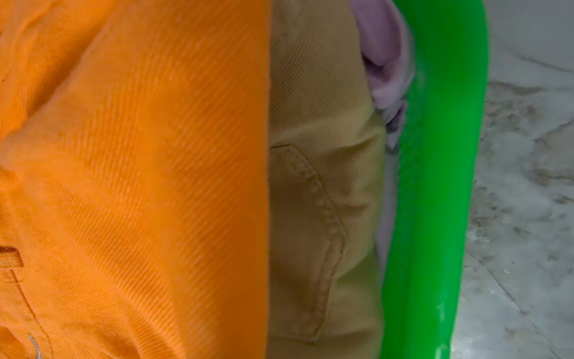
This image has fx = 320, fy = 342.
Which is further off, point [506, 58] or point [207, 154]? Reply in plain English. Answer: Point [506, 58] is the more distant one.
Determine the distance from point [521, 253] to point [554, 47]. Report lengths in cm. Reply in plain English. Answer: roughly 10.9 cm
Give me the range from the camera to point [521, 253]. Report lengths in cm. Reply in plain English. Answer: I'd estimate 22.8 cm.
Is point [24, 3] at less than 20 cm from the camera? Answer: yes
